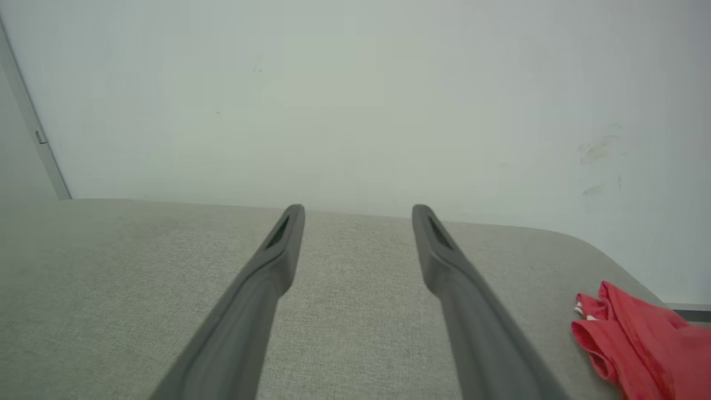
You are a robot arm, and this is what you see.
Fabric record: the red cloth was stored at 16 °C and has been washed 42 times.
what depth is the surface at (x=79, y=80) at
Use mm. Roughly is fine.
Approx. 652 millimetres.
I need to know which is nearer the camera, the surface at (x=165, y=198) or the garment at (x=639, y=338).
The garment at (x=639, y=338).
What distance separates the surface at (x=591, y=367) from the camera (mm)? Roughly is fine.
Approx. 233 millimetres.
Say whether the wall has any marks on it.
Yes, a few faint scuffs.
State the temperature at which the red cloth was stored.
16 °C
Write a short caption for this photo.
Gripper over a grey surface with red cloth
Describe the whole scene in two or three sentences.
Two dark gripper fingers reach in from the bottom of the view over a plain grey, textured surface. A crumpled red cloth lies at the lower right edge, partly cut off. Behind the surface is a pale wall with a few faint scuff marks.
